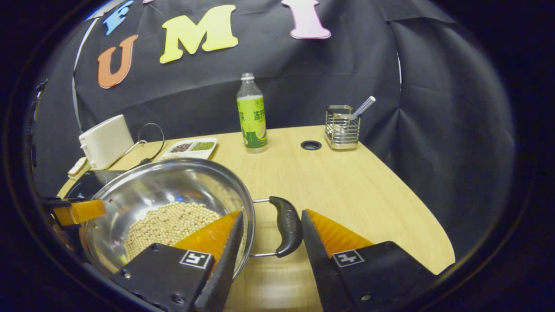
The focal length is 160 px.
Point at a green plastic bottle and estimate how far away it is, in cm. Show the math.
Position in the image: (250, 94)
Opposite edges: (238, 114), (264, 110)
Apparent span = √((264 − 238)² + (114 − 110)²) = 26 px
True span ≈ 6.0 cm
Distance from the camera = focal length × true span / apparent span = 160 × 6.0 / 26 = 36.9 cm
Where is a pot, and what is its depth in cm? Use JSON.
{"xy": [186, 180], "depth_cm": 23.3}
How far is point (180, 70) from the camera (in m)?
0.539
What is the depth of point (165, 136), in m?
0.650
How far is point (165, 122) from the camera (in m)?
0.621
